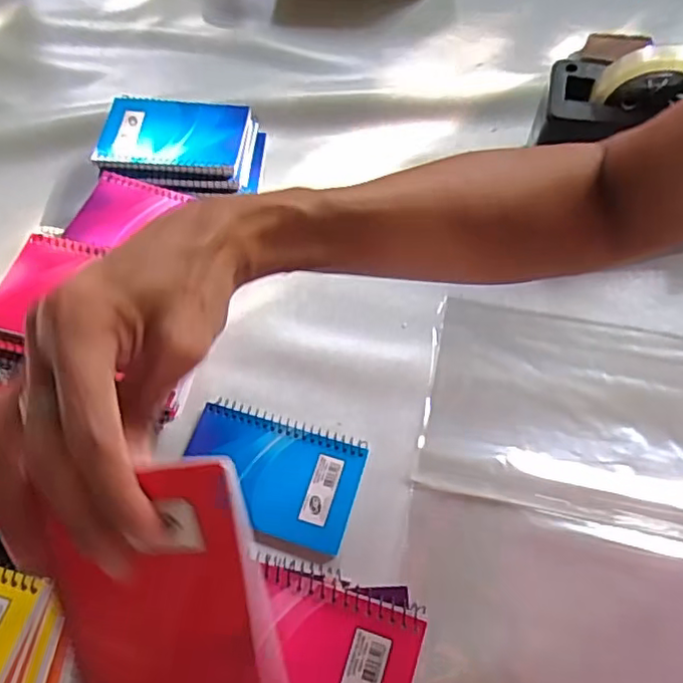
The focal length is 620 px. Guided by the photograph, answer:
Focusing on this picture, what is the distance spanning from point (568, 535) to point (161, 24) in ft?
2.331

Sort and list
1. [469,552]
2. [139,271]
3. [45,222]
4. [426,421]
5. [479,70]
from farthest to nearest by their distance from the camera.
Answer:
1. [479,70]
2. [45,222]
3. [426,421]
4. [469,552]
5. [139,271]

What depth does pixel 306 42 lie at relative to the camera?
2.360 ft

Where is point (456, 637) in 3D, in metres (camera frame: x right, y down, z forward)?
(0.073, 0.190, 0.390)

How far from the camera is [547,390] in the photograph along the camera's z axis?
18.98 inches

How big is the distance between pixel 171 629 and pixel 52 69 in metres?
0.702

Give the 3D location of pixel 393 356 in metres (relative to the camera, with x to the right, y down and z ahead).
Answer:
(0.042, 0.013, 0.506)

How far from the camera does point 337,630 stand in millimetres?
313

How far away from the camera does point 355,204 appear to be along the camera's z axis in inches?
10.94

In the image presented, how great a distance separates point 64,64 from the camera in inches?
28.20

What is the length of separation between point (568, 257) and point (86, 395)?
25.6 cm

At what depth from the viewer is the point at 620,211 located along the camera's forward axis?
1.054 feet

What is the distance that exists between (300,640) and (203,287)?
19.4 centimetres

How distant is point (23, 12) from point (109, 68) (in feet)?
0.566

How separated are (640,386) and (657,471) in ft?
0.225

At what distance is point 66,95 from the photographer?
675 mm

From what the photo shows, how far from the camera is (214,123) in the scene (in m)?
0.581

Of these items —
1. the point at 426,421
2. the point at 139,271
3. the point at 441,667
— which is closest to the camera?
the point at 139,271

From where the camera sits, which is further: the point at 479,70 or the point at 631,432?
the point at 479,70

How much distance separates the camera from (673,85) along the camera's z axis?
20.07 inches

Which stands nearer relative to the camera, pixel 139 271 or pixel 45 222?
pixel 139 271

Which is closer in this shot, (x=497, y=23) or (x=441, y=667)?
(x=441, y=667)

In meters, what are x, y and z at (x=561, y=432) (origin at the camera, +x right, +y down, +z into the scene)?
(0.164, 0.069, 0.464)
